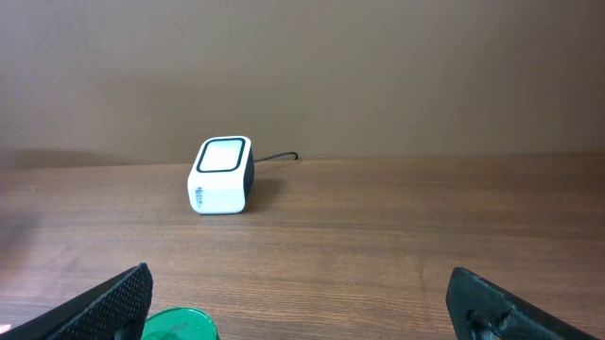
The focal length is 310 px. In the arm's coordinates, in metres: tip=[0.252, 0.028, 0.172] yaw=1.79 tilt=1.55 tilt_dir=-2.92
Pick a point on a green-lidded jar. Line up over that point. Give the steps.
Green-lidded jar: pixel (180, 324)
Going straight down, the gripper lands: below the picture
Offset right in the picture: about -0.092 m
Offset up in the picture: about 0.071 m
Picture right, in the arm's axes = (cos(yaw), sin(yaw)) = (cos(1.79), sin(1.79)) = (-0.217, 0.976)
Picture up, in the arm's axes = (-sin(yaw), cos(yaw)) = (-0.976, -0.217)
Move = offset right * picture right + offset up * picture up = -0.092 * (-0.217, 0.976) + 0.071 * (-0.976, -0.217) = (-0.049, -0.105) m
Target = tip + move = (0.252, 0.028) + (-0.049, -0.105) = (0.203, -0.077) m
Distance to move = sqrt((-0.049)^2 + (-0.105)^2) = 0.116 m
Lined up before moving (within 0.02 m)? 0.116 >= 0.02, so no
